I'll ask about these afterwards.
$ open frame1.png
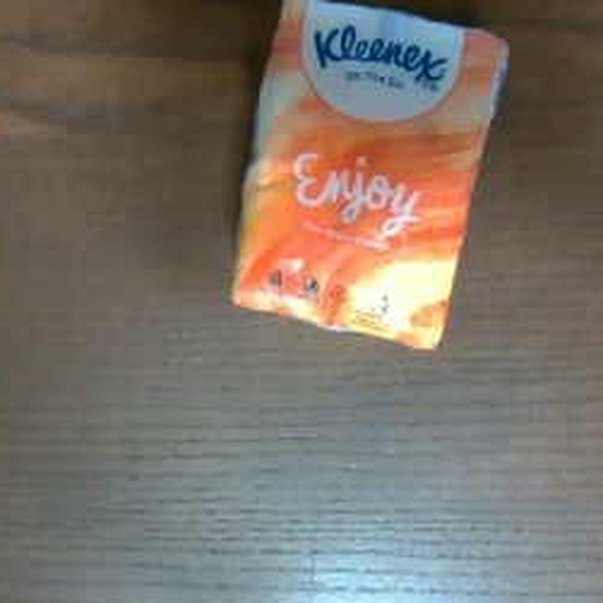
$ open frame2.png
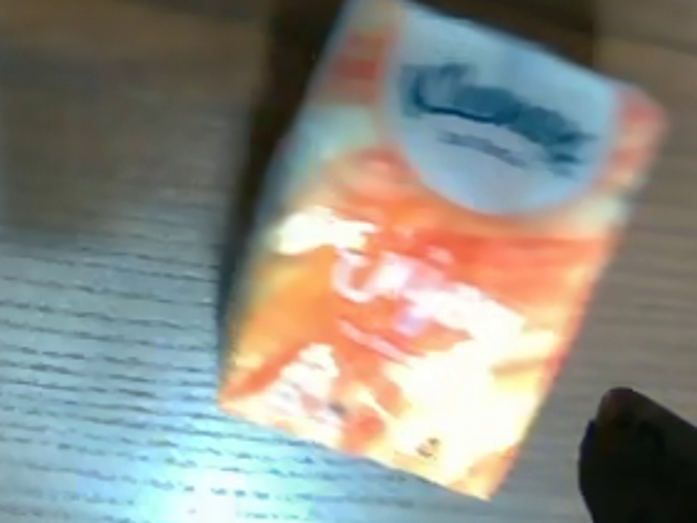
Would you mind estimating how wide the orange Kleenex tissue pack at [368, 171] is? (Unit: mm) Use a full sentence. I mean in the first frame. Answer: The orange Kleenex tissue pack at [368, 171] is approximately 52 mm in width.
